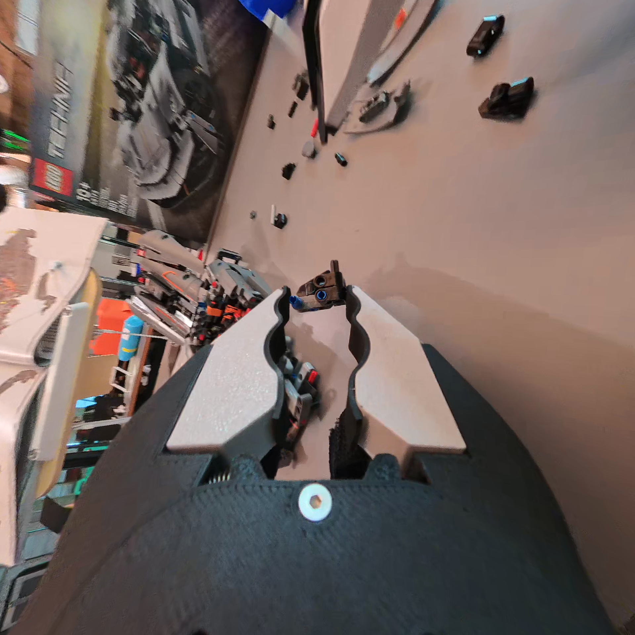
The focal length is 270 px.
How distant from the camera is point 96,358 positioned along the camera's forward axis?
182.1cm

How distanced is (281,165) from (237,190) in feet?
0.518

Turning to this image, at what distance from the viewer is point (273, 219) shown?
0.974 ft

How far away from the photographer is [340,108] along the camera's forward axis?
0.091 meters

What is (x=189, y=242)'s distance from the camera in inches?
21.96

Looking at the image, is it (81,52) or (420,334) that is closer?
(420,334)

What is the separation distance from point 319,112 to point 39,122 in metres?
0.512

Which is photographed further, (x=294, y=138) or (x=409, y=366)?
(x=294, y=138)

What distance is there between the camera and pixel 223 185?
515 millimetres

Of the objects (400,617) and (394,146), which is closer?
(400,617)

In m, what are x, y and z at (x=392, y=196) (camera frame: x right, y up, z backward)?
(0.047, 0.075, -0.166)

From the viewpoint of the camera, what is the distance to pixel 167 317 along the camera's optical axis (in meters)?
0.298

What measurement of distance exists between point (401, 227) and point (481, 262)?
0.053m

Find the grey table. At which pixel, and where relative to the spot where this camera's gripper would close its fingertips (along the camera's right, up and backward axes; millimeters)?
[481, 275], offset (72, 3, 34)

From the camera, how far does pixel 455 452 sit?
2.42 inches

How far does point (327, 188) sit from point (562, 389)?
0.206 meters

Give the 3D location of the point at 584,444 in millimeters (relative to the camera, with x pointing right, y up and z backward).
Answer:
(85, -40, -85)

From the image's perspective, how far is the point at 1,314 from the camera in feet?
1.211
